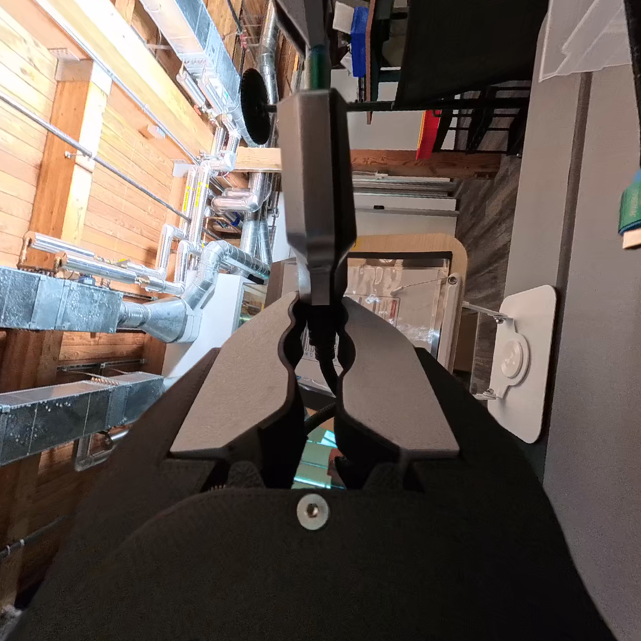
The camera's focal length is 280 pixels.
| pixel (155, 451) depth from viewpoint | 0.06 metres |
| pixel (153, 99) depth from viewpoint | 2.29 metres |
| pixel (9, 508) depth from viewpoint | 1.88 metres |
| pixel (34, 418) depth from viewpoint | 1.58 metres |
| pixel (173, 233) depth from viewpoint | 2.79 metres |
